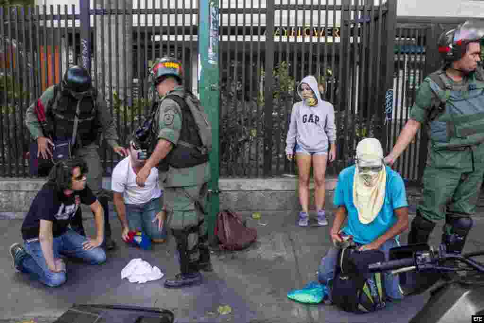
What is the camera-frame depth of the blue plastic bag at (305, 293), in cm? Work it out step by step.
Opposite edges: (287, 293), (328, 293)
Physical span across the view ~ 31.9 cm
Apparent span = 328 - 287 = 41 px
Focal length ~ 520 px
Depth = focal length * physical span / apparent span = 520 * 31.9 / 41 = 404.6 cm
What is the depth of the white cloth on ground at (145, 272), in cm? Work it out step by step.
Opposite edges: (120, 273), (163, 274)
Physical span across the view ~ 38.1 cm
Apparent span = sqrt((163 - 120)**2 + (274 - 273)**2) = 43 px
Depth = focal length * physical span / apparent span = 520 * 38.1 / 43 = 460.7 cm
